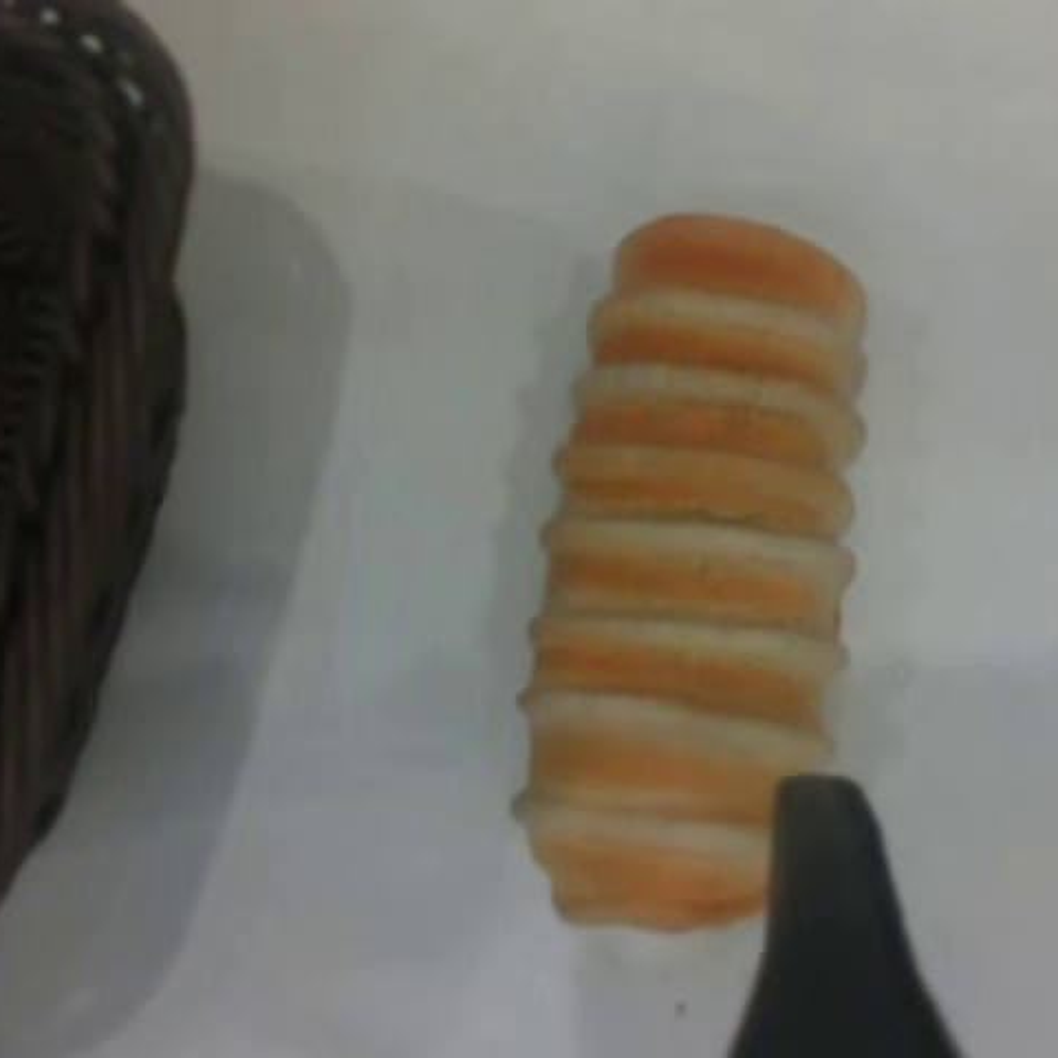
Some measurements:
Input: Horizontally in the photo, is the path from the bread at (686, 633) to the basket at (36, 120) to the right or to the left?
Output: Left.
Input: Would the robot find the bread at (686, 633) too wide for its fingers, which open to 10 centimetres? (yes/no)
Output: No.
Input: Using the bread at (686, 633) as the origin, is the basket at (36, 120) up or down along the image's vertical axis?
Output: Up.
